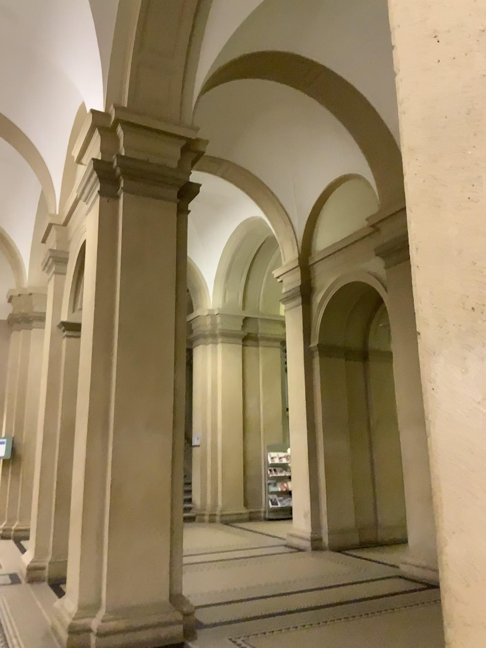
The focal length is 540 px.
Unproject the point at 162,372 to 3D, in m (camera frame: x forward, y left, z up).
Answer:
(4.85, 0.72, -0.50)

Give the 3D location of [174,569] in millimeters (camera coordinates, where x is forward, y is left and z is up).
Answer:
(4762, 594, -2230)

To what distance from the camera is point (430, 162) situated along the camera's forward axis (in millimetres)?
1382

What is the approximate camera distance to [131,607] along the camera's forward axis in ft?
14.4

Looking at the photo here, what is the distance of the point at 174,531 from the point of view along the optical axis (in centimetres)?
483

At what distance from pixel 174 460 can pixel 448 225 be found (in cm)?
406

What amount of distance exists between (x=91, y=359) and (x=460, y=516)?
4.13 meters

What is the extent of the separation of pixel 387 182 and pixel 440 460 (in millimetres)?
1054

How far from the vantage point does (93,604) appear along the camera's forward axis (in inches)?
171

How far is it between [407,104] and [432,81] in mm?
95

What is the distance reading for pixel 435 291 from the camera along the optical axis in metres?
1.34

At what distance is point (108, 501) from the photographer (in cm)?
453

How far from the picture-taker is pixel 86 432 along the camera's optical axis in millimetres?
4727

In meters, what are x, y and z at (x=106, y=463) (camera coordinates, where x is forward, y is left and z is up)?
(4.62, 1.16, -1.25)

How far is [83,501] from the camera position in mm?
4570

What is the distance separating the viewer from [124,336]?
487 cm
